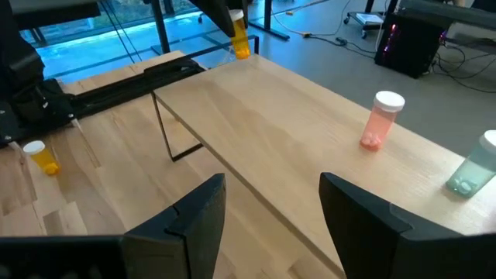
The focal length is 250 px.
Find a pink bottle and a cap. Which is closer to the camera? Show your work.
Pink bottle: at (388, 100), depth ≈ 23.9 cm
Cap: at (236, 14), depth ≈ 35.1 cm
Depths: 23.9 < 35.1
Closer: pink bottle
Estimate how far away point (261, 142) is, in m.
0.282
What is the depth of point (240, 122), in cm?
31.0
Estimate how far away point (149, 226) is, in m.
0.062
